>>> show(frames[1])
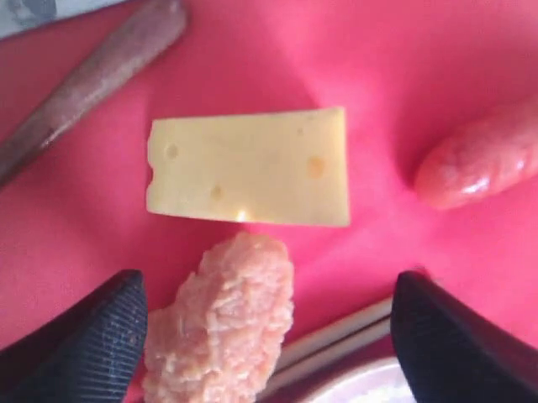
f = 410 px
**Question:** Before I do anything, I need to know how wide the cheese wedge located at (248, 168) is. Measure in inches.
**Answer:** 1.2 inches

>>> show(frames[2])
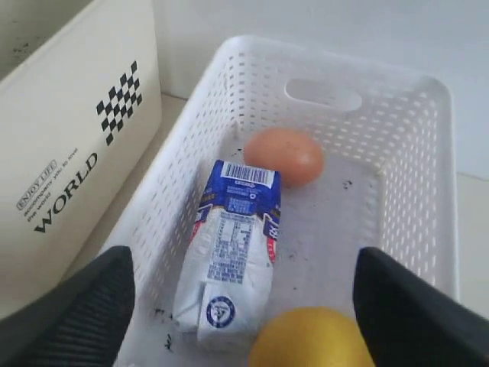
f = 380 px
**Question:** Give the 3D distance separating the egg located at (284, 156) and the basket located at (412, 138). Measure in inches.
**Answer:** 3.4 inches

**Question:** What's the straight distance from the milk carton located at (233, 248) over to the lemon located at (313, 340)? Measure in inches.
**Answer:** 2.3 inches

